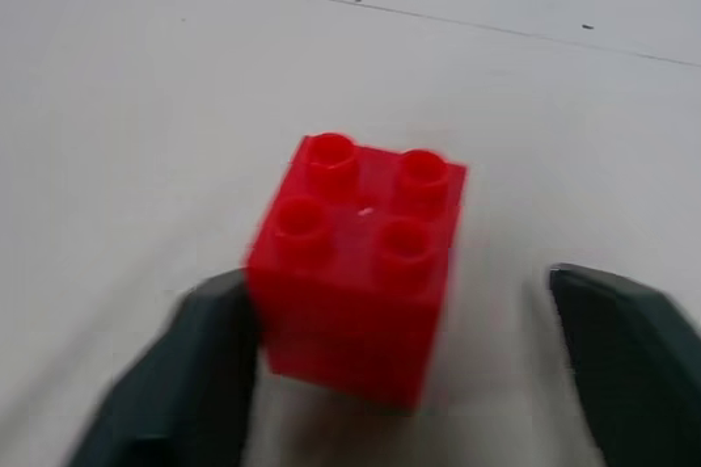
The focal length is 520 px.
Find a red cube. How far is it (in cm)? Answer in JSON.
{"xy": [347, 259], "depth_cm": 7.8}
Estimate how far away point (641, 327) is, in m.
0.07
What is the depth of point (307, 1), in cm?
19.7
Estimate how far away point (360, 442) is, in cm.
9.3
